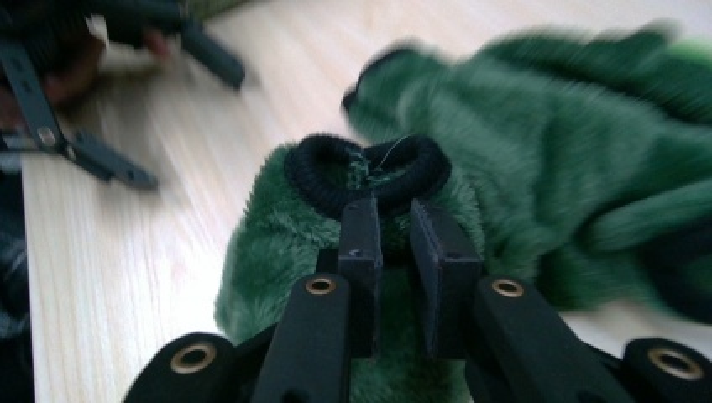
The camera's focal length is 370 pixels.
**Question:** Determine whether the surface at x=160, y=341 or the surface at x=635, y=234 is closer to the camera.
**Answer:** The surface at x=635, y=234 is closer.

**Question:** how far the surface at x=627, y=313 from the surface at x=160, y=341
**Answer:** Just about 18.7 centimetres.

**Question:** Depth to the surface at x=627, y=313, please.
**Answer:** I'd estimate 13.2 centimetres.

**Question:** Could you estimate how far the surface at x=640, y=249 is from the camera?
**Answer:** Estimated at 11.0 centimetres.

**Question:** How far away does the surface at x=24, y=338 sit from the point where this was shot?
**Answer:** Around 22.9 centimetres.

**Question:** Estimate the camera's range to the surface at x=309, y=83.
**Answer:** Around 22.8 centimetres.

**Question:** i need the depth for the surface at x=187, y=24
**Answer:** I'd say 20.8 centimetres.

